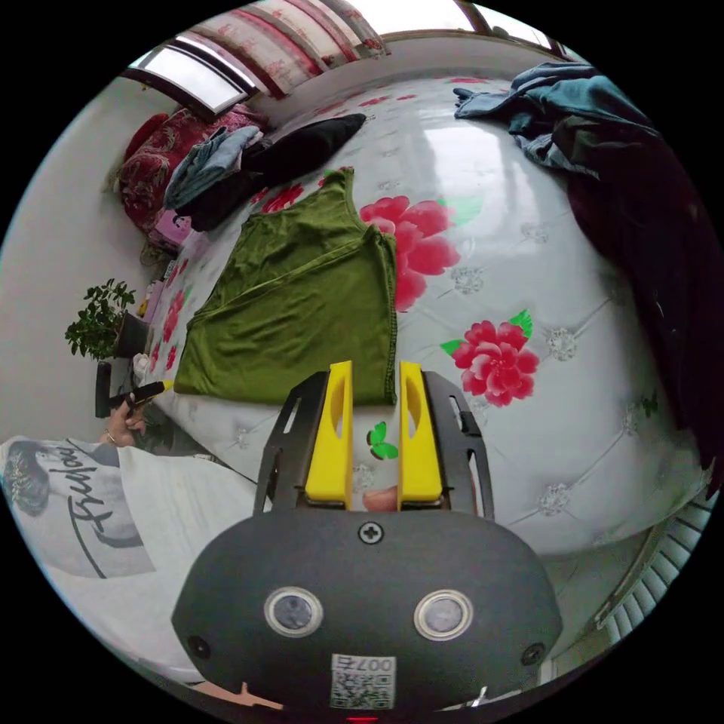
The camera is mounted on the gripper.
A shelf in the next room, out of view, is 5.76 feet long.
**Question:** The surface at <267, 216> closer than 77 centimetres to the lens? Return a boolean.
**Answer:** true

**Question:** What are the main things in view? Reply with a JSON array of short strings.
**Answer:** ["green garment", "floral table covering", "potted plant", "striped curtain", "pile of dark and blue clothes", "black gripper with yellow jaws", "person in a printed white shirt"]

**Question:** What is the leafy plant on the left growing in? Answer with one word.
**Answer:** Pot

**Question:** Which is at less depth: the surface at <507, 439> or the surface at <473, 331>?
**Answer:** the surface at <507, 439>

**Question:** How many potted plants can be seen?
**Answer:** one

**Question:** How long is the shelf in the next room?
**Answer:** 5.76 feet

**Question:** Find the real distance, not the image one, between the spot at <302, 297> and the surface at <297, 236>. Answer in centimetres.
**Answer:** 18.1 centimetres

